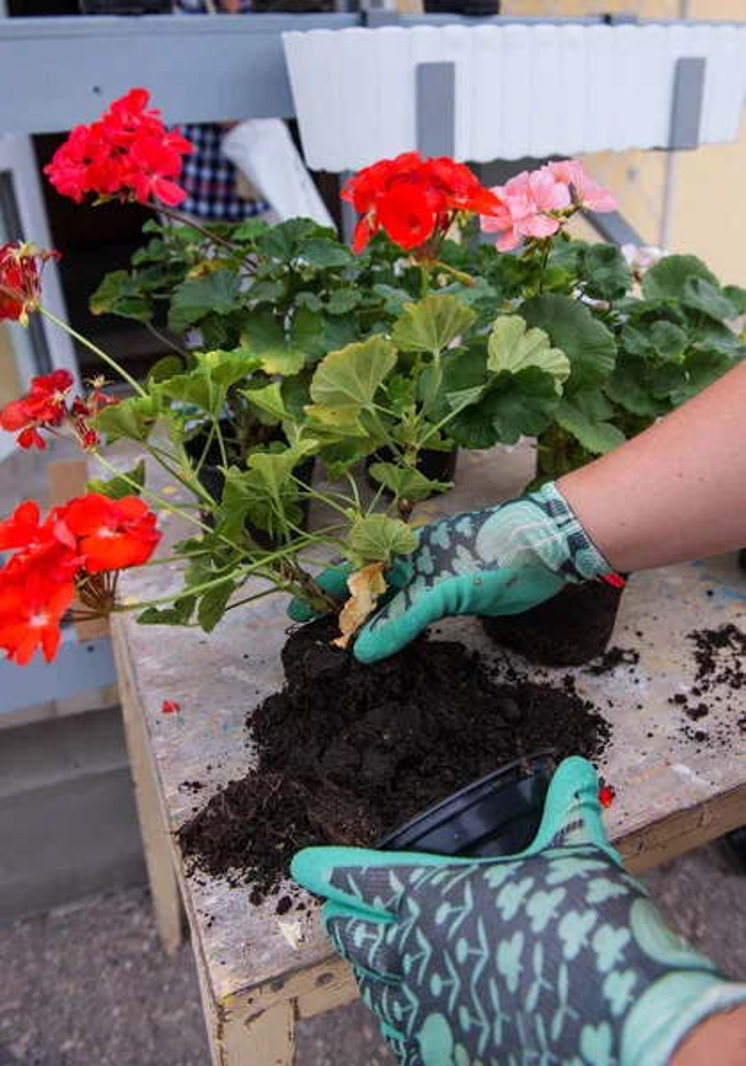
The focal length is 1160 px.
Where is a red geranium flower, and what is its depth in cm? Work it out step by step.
Location: (414, 201)
Opposite edges: (343, 198), (492, 194)
Apparent size = sqrt((492 - 343)^2 + (198 - 194)^2) = 149 px
Physical size ≈ 10.7 cm
Distance = focal length * physical size / apparent size = 1160 * 10.7 / 149 = 83.3 cm
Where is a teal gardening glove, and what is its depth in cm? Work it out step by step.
Location: (478, 571)
Opposite edges: (297, 620), (585, 532)
Apparent size = sqrt((585 - 297)^2 + (620 - 532)^2) = 301 px
Physical size ≈ 22.5 cm
Distance = focal length * physical size / apparent size = 1160 * 22.5 / 301 = 86.7 cm
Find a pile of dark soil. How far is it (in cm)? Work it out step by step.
Location: (372, 750)
Opposite edges: (180, 832), (571, 686)
Apparent size = sqrt((571 - 180)^2 + (832 - 686)^2) = 417 px
Physical size ≈ 29.2 cm
Distance = focal length * physical size / apparent size = 1160 * 29.2 / 417 = 81.2 cm
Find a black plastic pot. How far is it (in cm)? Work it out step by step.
Location: (484, 814)
Opposite edges: (382, 850), (553, 775)
Apparent size = sqrt((553 - 382)^2 + (850 - 775)^2) = 187 px
Physical size ≈ 11.6 cm
Distance = focal length * physical size / apparent size = 1160 * 11.6 / 187 = 72.0 cm
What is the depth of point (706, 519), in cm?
81.2
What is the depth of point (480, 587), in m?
0.87
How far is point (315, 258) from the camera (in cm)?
107.1
